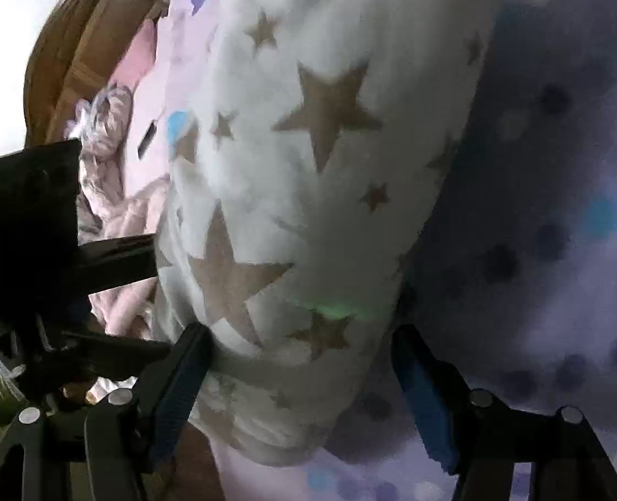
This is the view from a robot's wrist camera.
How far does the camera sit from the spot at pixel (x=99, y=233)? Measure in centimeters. 103.6 centimetres
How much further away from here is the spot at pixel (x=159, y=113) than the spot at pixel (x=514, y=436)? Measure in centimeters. 96.2 centimetres
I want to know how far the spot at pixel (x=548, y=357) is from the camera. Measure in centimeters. 10.5 centimetres
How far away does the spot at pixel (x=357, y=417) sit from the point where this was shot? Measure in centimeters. 15.6 centimetres
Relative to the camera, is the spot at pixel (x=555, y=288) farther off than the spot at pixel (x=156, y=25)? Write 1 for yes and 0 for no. 0
